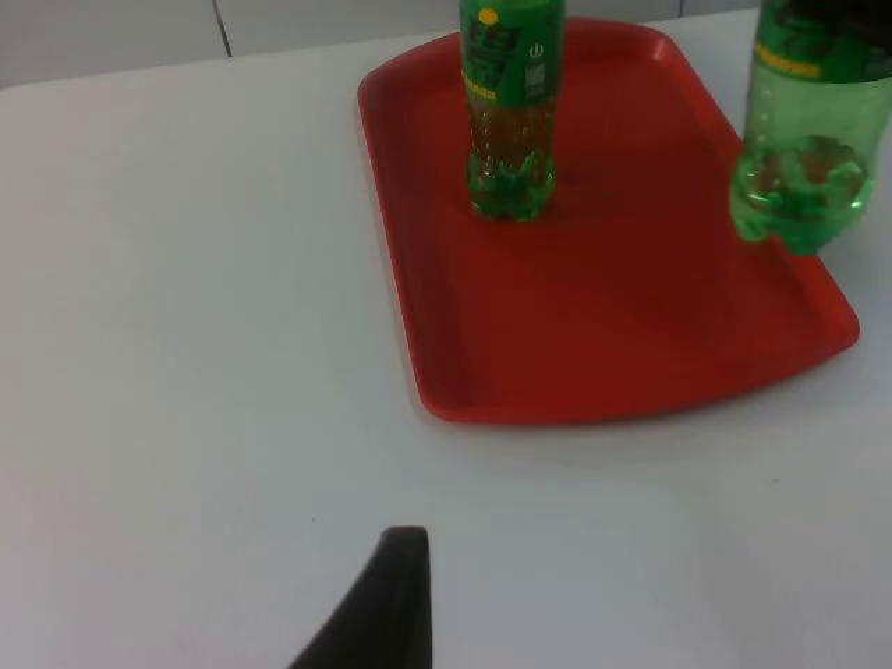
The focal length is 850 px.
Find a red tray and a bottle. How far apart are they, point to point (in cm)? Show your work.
Red tray: at (623, 305), depth: about 52.3 cm
Bottle: at (512, 38), depth: about 46.5 cm
Gap in the image plane: about 15.9 cm
Depth gap = 52.3 - 46.5 = 5.8 cm
Distance = sqrt(gap in the image plane^2 + depth gap^2) = sqrt(15.9^2 + 5.8^2) = 16.9 cm
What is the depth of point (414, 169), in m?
0.616
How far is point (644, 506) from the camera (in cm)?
43.8
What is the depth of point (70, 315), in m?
0.540
